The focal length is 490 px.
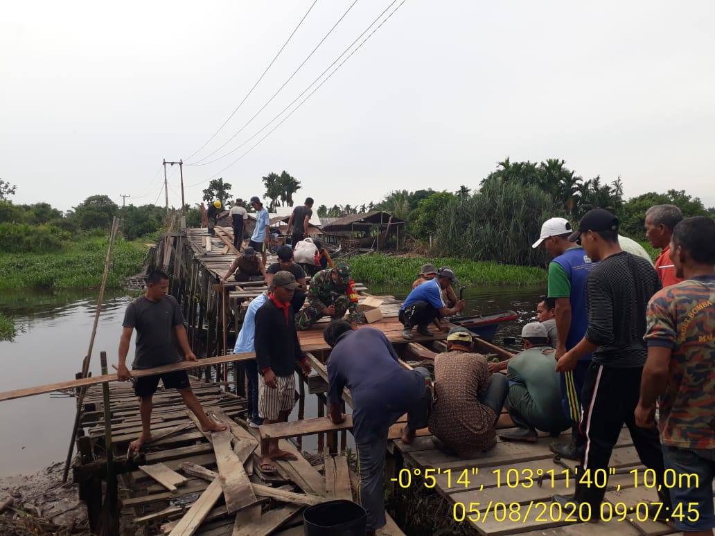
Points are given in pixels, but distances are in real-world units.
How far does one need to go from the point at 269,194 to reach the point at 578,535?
5774 centimetres

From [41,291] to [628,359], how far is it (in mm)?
27340

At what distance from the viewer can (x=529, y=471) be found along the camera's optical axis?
11.7ft

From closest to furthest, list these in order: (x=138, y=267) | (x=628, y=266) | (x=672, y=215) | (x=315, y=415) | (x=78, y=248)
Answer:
1. (x=628, y=266)
2. (x=672, y=215)
3. (x=315, y=415)
4. (x=138, y=267)
5. (x=78, y=248)

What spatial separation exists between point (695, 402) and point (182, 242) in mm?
17934

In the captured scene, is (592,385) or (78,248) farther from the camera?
(78,248)

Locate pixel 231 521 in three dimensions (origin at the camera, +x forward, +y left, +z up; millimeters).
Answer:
(3648, 931, -1874)

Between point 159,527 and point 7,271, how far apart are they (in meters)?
27.5

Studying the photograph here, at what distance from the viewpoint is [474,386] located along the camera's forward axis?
3830 millimetres

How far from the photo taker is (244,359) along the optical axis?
508 centimetres

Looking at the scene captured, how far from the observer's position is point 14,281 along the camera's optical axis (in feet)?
80.7

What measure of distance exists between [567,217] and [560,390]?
90.3 ft

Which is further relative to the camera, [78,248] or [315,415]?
[78,248]

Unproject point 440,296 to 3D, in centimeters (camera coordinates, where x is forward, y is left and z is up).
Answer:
(695, -118, -41)

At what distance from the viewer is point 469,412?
12.1 feet

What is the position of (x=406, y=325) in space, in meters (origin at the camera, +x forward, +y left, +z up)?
(7.27, -0.72, -0.84)

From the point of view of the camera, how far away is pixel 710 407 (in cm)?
222

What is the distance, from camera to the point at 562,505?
3.05 meters

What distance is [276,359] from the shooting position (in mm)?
4508

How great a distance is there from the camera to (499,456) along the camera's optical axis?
3.79 m

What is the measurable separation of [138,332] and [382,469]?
8.45 ft

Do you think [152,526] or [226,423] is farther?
[226,423]

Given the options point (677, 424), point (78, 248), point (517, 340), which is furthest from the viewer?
point (78, 248)
